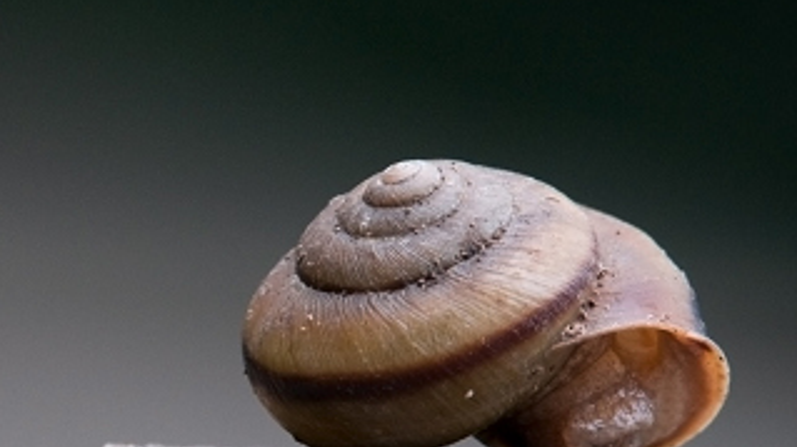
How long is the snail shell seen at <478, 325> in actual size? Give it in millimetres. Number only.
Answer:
27
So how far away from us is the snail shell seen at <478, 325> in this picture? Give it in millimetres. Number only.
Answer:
100
